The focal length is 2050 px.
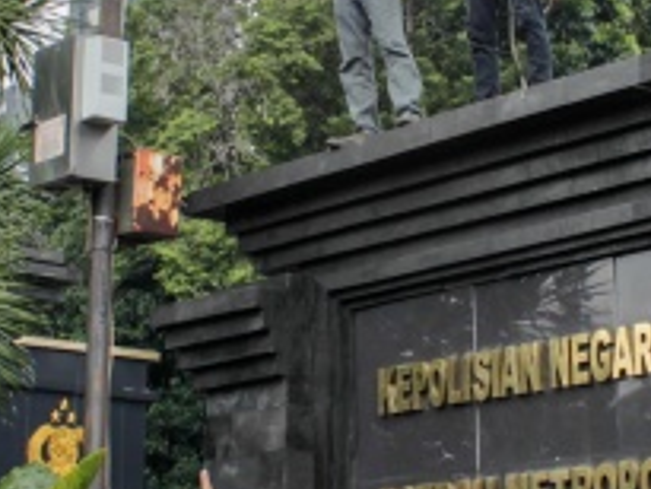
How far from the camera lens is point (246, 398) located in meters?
9.91

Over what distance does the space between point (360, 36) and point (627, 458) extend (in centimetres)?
295

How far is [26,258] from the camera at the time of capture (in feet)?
54.8

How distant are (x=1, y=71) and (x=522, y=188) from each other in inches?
258

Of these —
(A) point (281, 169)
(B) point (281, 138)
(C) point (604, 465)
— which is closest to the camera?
(C) point (604, 465)

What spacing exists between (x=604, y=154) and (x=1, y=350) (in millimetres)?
5757

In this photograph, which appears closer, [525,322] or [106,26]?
[525,322]

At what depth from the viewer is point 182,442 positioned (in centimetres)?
2744

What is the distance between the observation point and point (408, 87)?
9966 millimetres

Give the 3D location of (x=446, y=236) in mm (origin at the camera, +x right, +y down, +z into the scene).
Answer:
(548, -37, 9344)

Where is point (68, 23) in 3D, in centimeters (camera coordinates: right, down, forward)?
(-187, -160, 1483)

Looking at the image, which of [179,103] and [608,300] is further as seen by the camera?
[179,103]

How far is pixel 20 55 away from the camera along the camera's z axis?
1471cm

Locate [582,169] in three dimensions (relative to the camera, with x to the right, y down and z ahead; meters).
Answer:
(1.09, -0.32, 8.67)

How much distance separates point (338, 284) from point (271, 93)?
15.9 m

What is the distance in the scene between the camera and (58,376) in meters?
17.5

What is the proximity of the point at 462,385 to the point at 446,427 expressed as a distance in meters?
0.21

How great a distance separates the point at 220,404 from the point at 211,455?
0.89ft

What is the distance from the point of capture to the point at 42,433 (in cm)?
1674

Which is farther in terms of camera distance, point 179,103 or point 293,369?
point 179,103

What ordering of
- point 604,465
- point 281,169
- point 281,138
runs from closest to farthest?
point 604,465 < point 281,169 < point 281,138

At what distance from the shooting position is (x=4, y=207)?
46.6 feet

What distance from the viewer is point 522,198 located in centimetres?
893
